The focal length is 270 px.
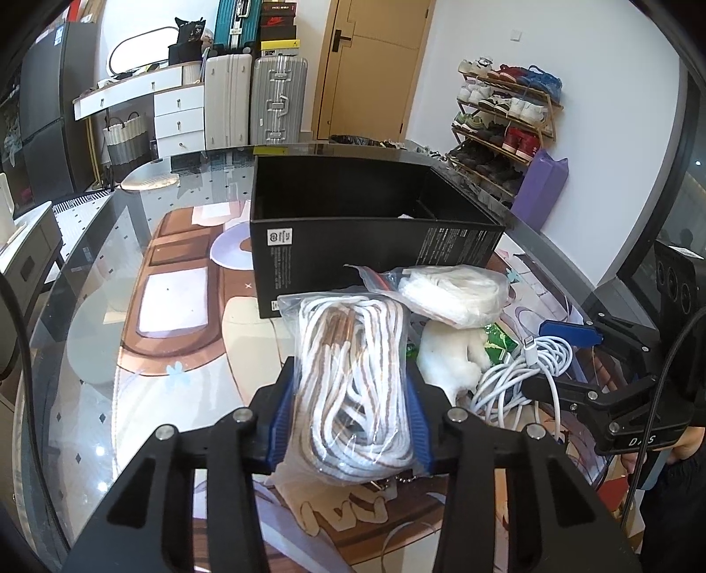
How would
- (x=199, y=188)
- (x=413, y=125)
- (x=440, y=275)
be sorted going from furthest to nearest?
1. (x=413, y=125)
2. (x=199, y=188)
3. (x=440, y=275)

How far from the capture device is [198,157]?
16.39 inches

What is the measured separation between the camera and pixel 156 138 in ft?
3.89

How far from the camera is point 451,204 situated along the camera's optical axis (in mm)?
223

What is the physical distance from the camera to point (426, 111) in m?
1.97

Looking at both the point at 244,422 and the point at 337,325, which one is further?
the point at 337,325

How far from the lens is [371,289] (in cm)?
13.1

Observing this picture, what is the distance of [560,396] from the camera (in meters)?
0.11

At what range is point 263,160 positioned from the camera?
19.5 centimetres

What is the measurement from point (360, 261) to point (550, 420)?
0.587 ft

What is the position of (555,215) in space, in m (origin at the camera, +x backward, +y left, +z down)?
(-1.193, -1.172, -0.447)

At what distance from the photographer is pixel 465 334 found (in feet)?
0.44

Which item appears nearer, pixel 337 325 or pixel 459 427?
pixel 459 427

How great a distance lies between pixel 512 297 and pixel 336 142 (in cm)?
117.4

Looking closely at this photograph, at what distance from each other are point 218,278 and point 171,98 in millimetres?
1768

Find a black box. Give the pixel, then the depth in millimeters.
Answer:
(353,247), 150 millimeters

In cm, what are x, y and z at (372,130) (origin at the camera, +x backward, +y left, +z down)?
(-219.5, -19.2, -150.8)

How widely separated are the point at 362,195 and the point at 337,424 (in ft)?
0.70
